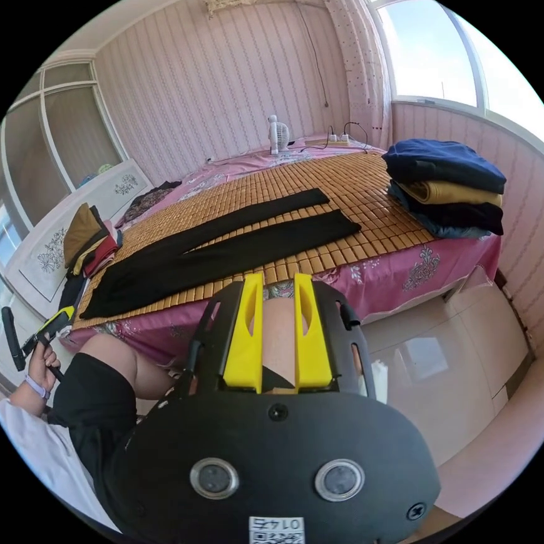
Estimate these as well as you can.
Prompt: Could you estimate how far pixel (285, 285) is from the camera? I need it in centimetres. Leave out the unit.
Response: 39.0

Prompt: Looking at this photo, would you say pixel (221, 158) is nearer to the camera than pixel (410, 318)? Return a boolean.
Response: False

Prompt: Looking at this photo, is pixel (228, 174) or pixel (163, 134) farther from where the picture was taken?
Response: pixel (163, 134)

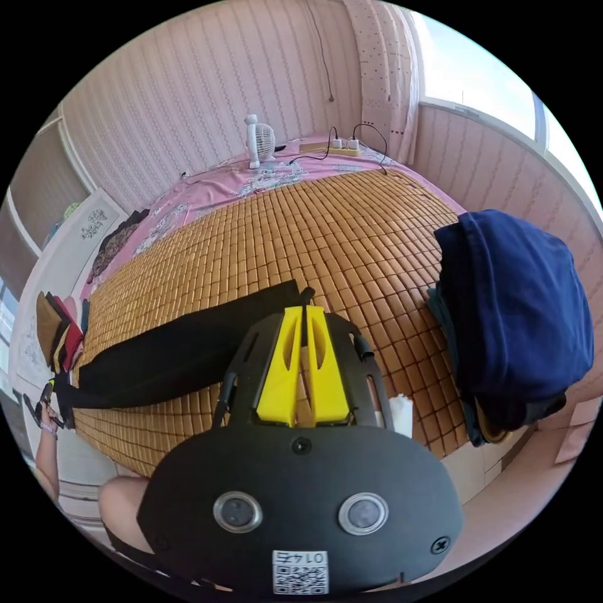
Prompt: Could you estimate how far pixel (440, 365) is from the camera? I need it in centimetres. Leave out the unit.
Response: 23.2

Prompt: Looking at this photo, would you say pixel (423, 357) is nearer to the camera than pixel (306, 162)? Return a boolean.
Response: True

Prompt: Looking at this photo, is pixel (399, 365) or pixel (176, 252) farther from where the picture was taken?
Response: pixel (176, 252)

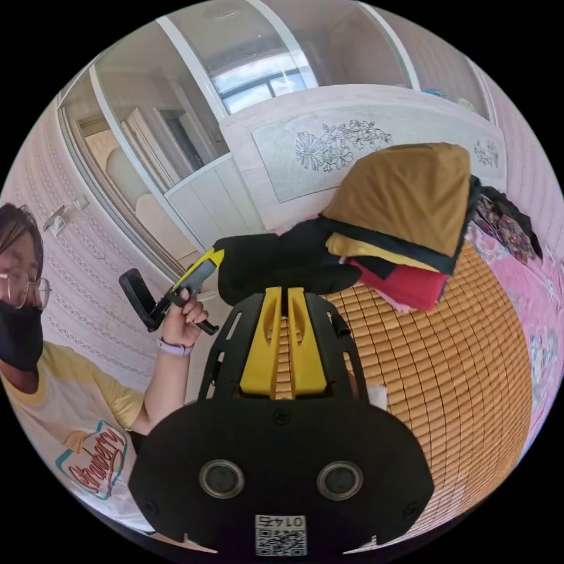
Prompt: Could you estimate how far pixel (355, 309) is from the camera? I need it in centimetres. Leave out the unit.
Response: 33.2

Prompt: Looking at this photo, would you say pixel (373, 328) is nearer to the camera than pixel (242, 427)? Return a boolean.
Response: False

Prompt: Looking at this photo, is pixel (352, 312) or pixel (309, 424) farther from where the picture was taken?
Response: pixel (352, 312)

